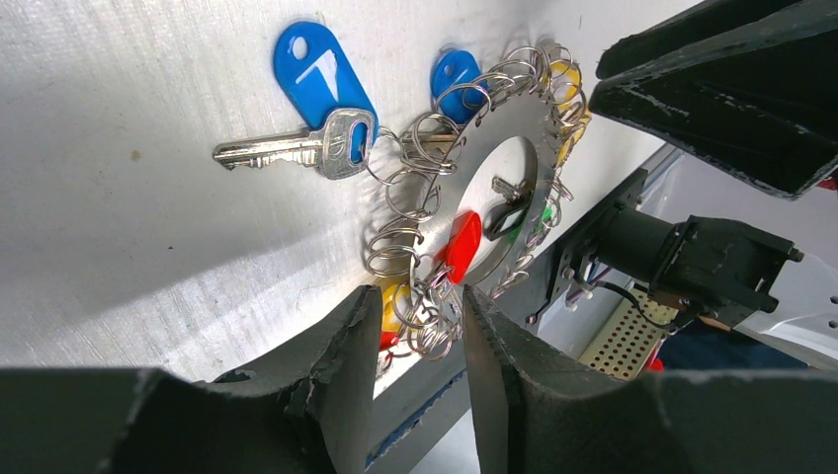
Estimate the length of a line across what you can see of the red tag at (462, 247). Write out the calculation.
Real size ≈ 3.8 cm
Opposite edges: (450, 279), (476, 212)
Size in pixels = √((476 - 450)² + (279 - 212)²) = 72 px
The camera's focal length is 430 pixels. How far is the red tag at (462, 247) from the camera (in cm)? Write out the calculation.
Depth = focal length × real size / size in pixels = 430 × 3.8 / 72 = 22.7 cm
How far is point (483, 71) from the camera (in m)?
0.206
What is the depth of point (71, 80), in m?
0.094
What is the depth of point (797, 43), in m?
0.131
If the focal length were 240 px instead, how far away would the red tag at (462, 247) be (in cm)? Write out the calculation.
Depth = focal length × real size / size in pixels = 240 × 3.8 / 72 = 12.7 cm
